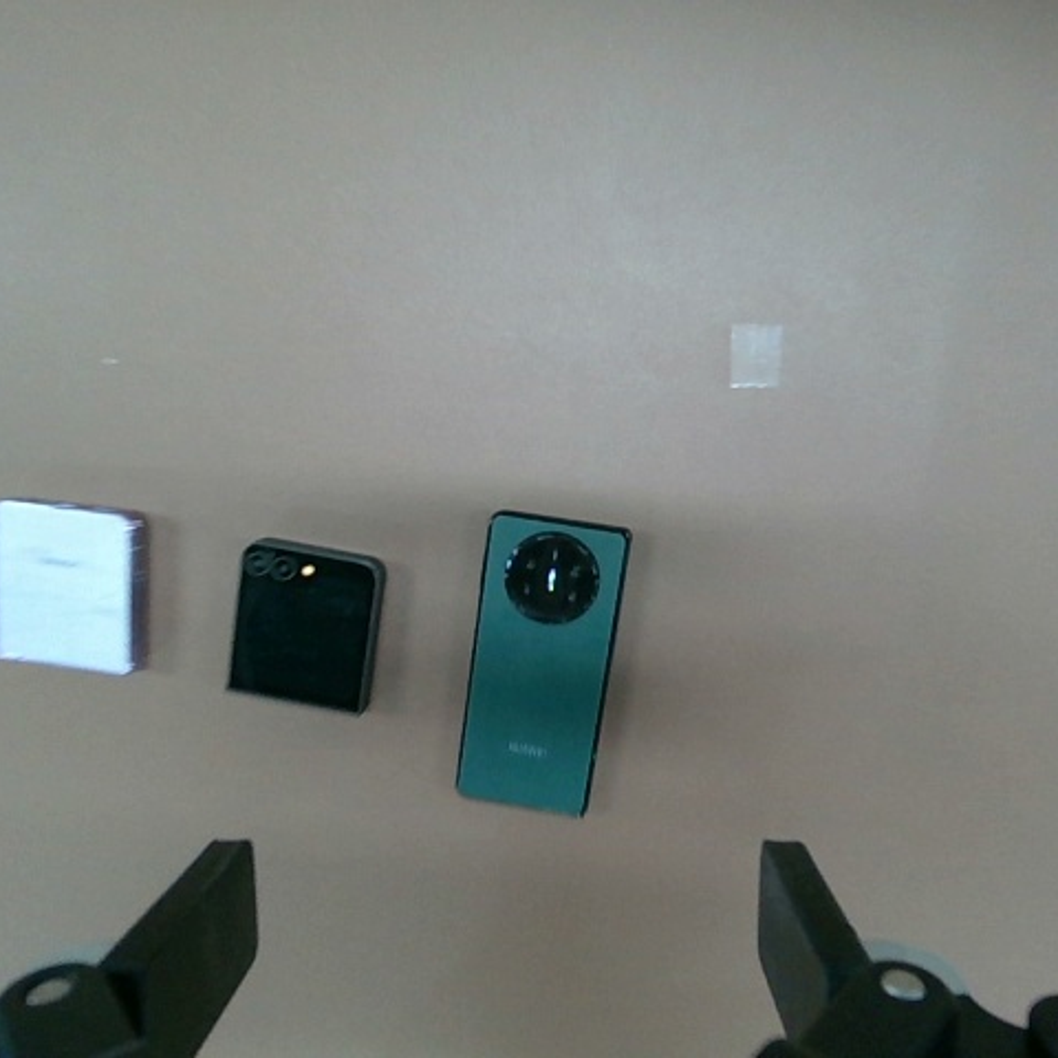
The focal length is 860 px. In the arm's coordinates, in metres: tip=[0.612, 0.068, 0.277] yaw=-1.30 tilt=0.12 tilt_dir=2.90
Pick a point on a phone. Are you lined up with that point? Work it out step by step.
Phone: pixel (552, 571)
Where the gripper would land: (573, 562)
Error right in the image ~ -0.011 m
Error up in the image ~ -0.004 m
Image right, in the arm's axes = (cos(yaw), sin(yaw)) = (cos(-1.30), sin(-1.30)) = (0.267, -0.964)
Image up, in the arm's axes = (-sin(yaw), cos(yaw)) = (0.964, 0.267)
Move = error right * image right + error up * image up = -0.011 * (0.267, -0.964) + (-0.004) * (0.964, 0.267) = (-0.007, 0.010) m
Target = tip + move = (0.612, 0.068) + (-0.007, 0.010) = (0.605, 0.078) m
Length of the move = sqrt((-0.007)**2 + 0.010**2) = 0.012 m
Lined up (within 0.02 m)? 0.012 < 0.02, so yes
